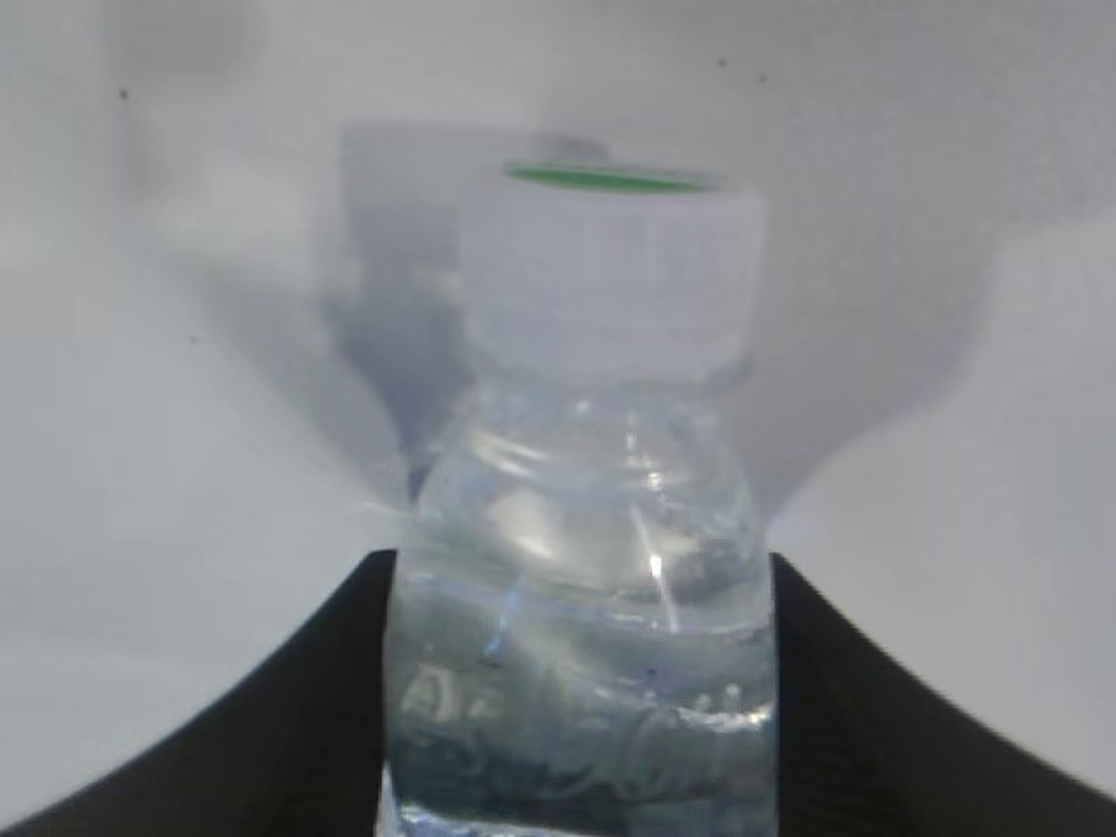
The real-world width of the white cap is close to 4.2 cm.
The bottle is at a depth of 12.8 cm.
